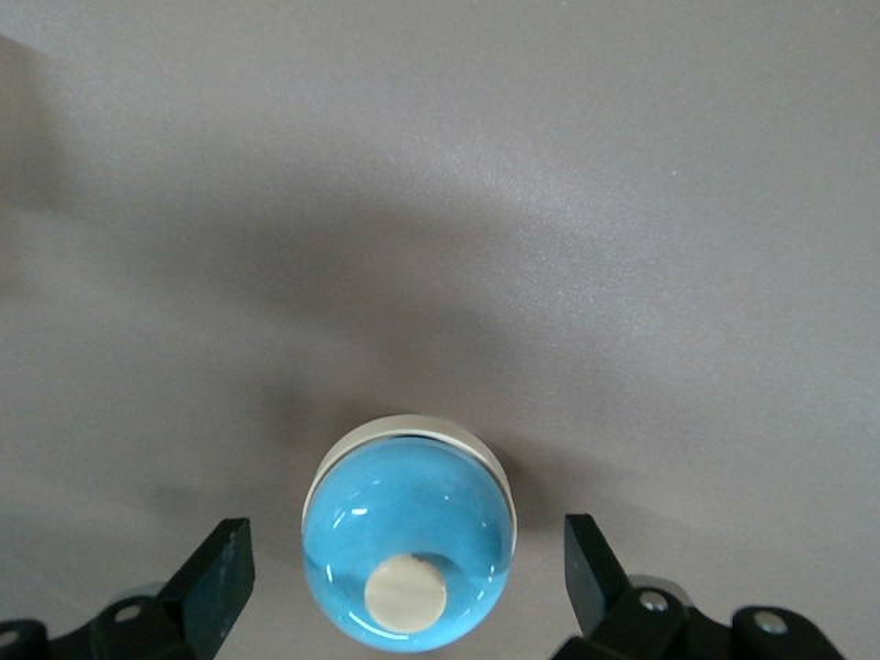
Is the bell at column 406, row 549 within a radius of 7.4 centimeters around the gripper fingertips? (Y/N)
Answer:
Y
